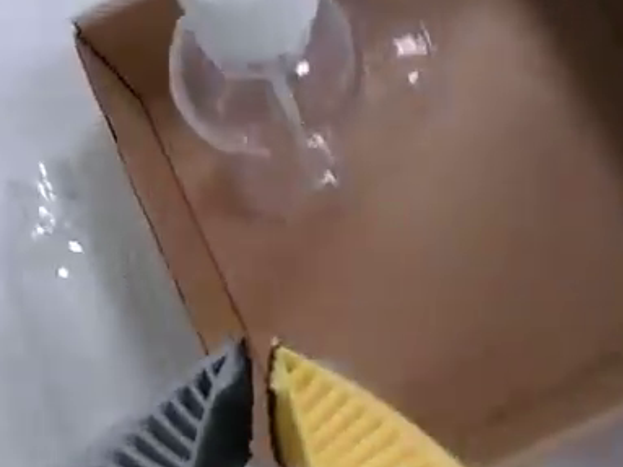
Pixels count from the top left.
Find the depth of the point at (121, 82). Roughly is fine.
About 22 centimeters.
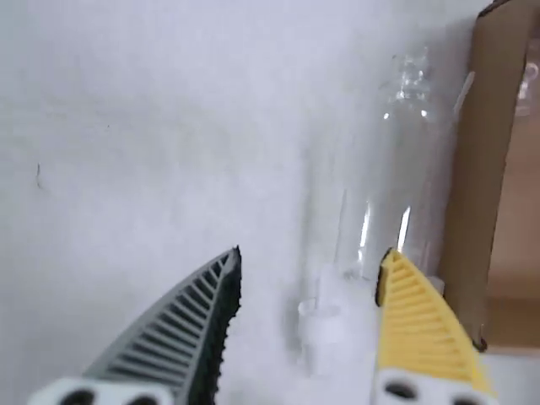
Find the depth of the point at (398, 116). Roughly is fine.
About 19 centimeters.
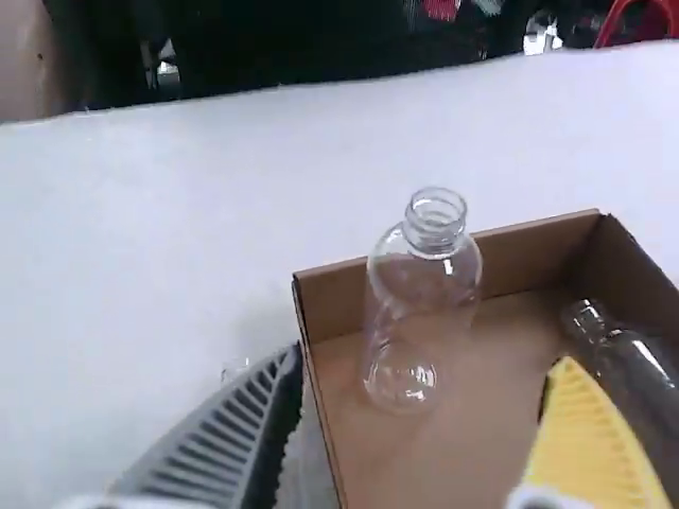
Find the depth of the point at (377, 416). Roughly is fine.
About 21 centimeters.
